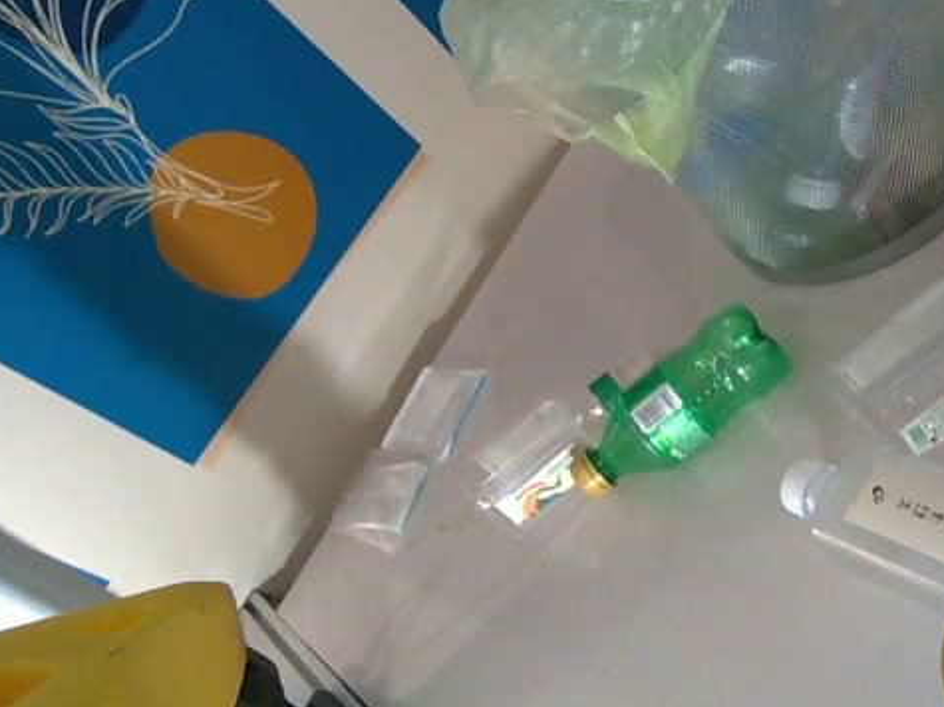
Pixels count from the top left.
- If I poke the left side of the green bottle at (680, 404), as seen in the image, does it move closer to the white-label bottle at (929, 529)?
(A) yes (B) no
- A
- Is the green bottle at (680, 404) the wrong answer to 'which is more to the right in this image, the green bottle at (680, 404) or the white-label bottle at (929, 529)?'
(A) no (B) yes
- B
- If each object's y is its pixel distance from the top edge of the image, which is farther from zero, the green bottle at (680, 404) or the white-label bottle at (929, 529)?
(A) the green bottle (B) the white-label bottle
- B
